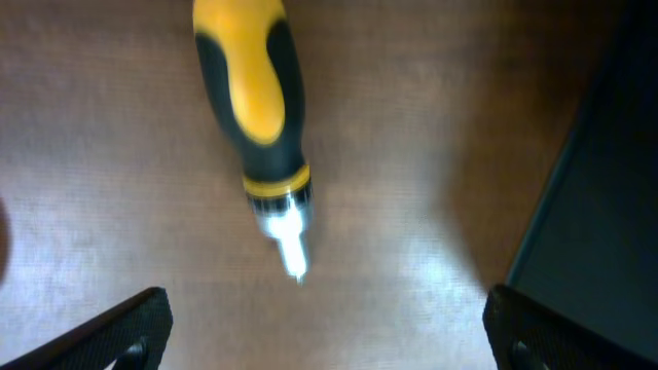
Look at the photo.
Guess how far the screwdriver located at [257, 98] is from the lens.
95 mm.
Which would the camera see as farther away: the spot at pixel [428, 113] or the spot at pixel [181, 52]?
The spot at pixel [428, 113].
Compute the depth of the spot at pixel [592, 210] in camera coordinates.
132 mm.
